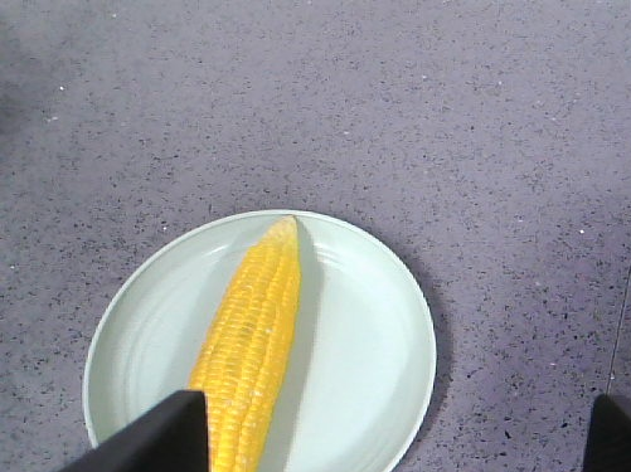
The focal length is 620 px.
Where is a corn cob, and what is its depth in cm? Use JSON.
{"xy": [242, 361], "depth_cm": 32.5}
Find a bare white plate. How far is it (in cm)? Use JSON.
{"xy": [354, 399], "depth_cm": 36.0}
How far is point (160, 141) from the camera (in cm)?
46.6
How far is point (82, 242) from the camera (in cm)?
42.3
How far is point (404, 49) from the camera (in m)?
0.51
